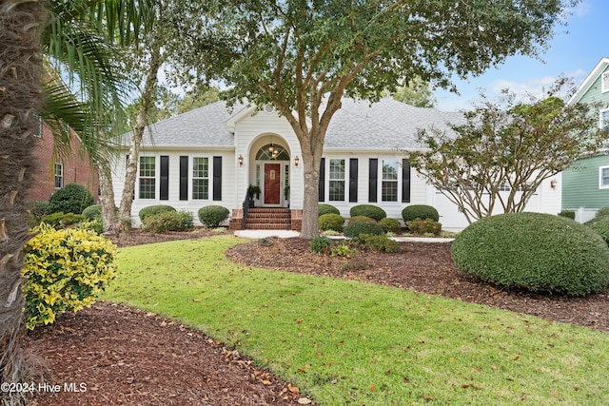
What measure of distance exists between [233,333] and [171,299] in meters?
1.74

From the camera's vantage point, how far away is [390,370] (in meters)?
3.54

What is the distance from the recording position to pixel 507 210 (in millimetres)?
9562

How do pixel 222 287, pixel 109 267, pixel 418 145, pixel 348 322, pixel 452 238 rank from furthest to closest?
pixel 418 145 > pixel 452 238 > pixel 222 287 > pixel 348 322 > pixel 109 267

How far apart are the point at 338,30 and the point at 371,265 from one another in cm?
478

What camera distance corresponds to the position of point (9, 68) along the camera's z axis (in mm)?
2186

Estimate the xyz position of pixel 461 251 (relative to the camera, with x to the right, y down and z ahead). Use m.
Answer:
(2.85, 0.88, 6.70)

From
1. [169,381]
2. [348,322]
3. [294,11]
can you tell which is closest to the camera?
[169,381]

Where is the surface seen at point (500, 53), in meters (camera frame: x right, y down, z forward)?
(5.04, -3.83, 9.43)

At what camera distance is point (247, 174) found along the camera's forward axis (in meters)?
16.2

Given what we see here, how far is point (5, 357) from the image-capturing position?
2.31 metres

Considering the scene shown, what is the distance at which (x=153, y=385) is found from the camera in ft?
9.14

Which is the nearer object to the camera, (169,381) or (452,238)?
(169,381)

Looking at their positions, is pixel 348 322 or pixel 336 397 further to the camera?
pixel 348 322

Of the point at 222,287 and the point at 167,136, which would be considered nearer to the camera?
the point at 222,287

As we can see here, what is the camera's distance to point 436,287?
6.50 m

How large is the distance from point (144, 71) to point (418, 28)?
28.0 feet

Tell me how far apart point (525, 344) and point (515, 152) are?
584cm

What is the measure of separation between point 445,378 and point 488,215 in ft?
21.0

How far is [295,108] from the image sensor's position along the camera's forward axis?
1238 centimetres

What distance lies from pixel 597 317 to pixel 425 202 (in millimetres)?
11657

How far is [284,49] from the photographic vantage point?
955 cm

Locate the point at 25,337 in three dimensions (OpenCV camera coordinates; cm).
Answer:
(-227, 109, 299)
